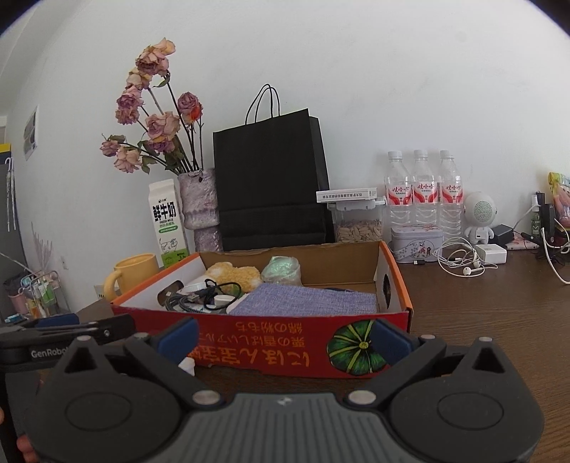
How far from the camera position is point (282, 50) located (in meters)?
0.549

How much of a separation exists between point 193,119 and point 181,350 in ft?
1.606

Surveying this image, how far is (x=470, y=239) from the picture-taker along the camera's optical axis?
20.04 inches

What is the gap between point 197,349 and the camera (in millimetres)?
249

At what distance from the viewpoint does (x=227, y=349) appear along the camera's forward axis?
0.238m

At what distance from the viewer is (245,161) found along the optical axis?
0.571 meters

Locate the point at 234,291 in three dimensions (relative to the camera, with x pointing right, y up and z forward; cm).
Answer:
(-6.9, -4.7, 35.6)

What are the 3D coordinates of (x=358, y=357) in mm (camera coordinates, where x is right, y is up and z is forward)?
(62, -85, 208)

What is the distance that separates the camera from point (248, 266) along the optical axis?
454mm

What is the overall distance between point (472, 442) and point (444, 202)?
1.922ft

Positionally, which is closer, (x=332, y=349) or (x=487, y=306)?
(x=332, y=349)

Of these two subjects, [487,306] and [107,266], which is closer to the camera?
[487,306]

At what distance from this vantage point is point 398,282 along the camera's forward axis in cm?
24.1

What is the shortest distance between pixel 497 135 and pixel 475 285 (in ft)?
1.372

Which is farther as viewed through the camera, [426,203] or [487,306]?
[426,203]

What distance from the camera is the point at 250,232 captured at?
61.1cm

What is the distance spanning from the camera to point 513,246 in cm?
44.2

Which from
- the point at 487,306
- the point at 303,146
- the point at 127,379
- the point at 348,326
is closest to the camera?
the point at 127,379

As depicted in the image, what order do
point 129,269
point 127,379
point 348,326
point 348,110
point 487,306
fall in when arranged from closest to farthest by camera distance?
point 127,379
point 348,326
point 487,306
point 129,269
point 348,110

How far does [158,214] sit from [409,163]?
619mm

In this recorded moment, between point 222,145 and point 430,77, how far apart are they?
54.2cm

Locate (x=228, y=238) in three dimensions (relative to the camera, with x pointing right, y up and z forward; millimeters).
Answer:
(-141, 45, 638)

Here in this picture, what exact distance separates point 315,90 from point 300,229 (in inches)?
14.10
